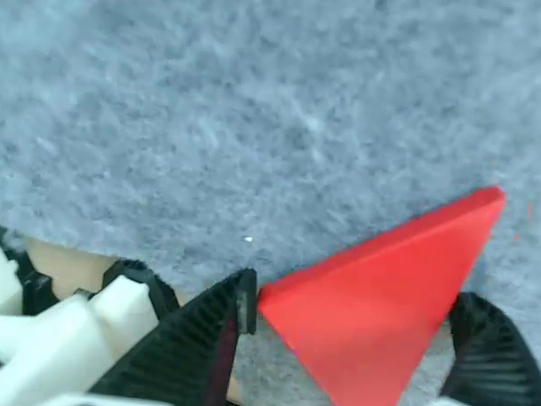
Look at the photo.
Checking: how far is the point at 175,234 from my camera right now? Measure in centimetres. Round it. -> about 12cm
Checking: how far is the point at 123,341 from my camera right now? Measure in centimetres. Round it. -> about 12cm
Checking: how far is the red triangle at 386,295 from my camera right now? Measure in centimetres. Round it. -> about 10cm
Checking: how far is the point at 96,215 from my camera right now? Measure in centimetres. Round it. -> about 13cm
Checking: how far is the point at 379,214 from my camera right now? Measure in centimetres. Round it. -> about 10cm
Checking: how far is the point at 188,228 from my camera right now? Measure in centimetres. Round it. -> about 12cm
